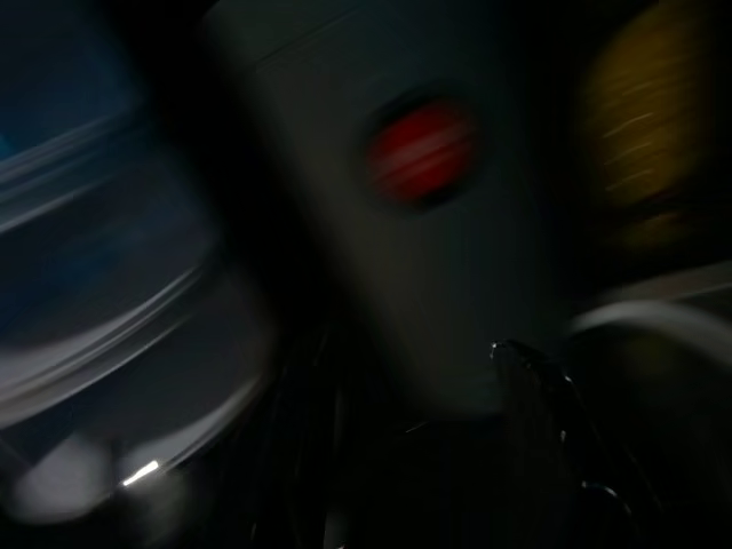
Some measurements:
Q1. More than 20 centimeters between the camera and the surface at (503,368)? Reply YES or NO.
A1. NO

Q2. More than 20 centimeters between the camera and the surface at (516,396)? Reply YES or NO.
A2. NO

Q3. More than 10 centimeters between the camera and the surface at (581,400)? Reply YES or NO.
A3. NO

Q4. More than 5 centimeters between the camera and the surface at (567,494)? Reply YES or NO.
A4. YES

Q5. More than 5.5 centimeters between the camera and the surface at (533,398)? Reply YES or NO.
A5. YES

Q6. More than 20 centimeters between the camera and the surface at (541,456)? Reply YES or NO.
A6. NO

